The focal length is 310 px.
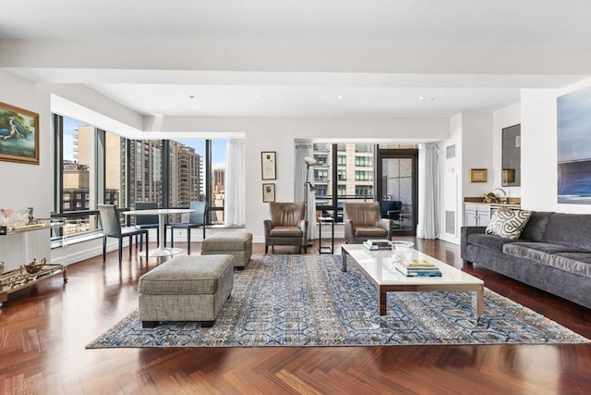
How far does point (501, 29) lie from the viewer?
3.06 m

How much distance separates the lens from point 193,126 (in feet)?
21.1

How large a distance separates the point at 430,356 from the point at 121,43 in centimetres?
407

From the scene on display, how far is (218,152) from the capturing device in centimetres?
726

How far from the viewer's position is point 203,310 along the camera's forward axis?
2316 millimetres

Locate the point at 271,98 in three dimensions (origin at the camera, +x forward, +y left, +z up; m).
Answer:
(5.28, 0.42, 1.69)

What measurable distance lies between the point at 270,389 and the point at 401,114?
5906 millimetres

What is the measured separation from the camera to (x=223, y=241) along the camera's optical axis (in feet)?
13.3

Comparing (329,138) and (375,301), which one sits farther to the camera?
(329,138)

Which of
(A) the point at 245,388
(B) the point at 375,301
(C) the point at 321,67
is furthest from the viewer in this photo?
(C) the point at 321,67

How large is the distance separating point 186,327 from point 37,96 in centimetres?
343

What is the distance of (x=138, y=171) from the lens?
681 centimetres

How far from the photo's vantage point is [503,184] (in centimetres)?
602

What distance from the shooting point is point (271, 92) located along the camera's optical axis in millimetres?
4941

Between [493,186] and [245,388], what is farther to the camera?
[493,186]

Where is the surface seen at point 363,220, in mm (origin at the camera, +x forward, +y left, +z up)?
(5523, -1214, -413)

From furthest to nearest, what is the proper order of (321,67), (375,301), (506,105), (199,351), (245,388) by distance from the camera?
1. (506,105)
2. (321,67)
3. (375,301)
4. (199,351)
5. (245,388)

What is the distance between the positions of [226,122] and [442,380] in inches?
231

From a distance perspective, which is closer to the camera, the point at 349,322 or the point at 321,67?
the point at 349,322

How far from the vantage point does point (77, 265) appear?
4.49 m

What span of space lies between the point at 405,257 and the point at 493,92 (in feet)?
12.0

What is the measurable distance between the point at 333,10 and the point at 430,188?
17.4 feet

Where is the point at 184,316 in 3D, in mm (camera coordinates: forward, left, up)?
(2314, 834, -893)
